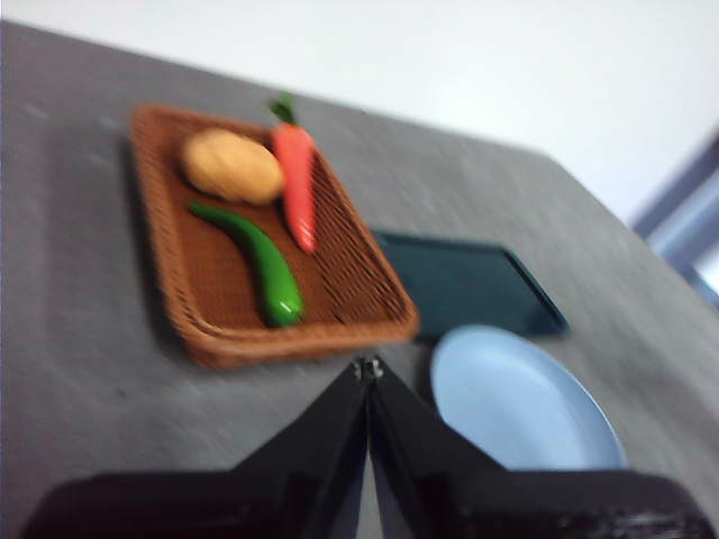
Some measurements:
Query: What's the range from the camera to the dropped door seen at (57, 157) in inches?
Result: Not in the image
Query: Which is closer: the spot at pixel (57, 353), the yellow-orange rounded fruit?
Result: spot at pixel (57, 353)
Query: how far away is the spot at pixel (26, 225) from the camera in this shot
(Unit: inches)
Result: 15.3
Query: Give me the range from the camera to the pepper seen at (273, 270). (Unit: inches)
Result: 16.2
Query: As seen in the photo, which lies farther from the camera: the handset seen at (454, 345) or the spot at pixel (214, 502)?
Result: Not visible
Query: Is the spot at pixel (292, 225) farther from the camera than the spot at pixel (5, 29), or is it the other way around?
Result: spot at pixel (5, 29)
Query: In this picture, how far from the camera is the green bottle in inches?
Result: Not in the image
